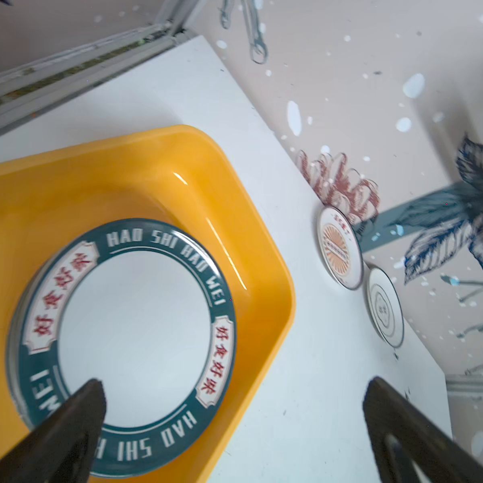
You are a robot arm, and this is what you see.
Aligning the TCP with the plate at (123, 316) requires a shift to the left.
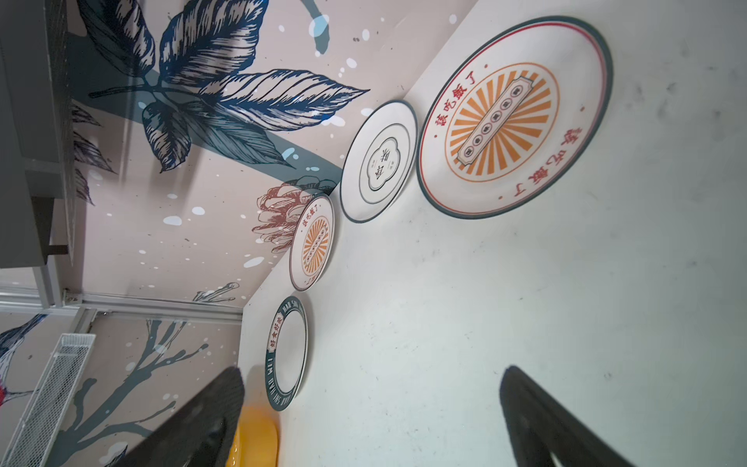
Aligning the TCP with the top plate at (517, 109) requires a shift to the right.
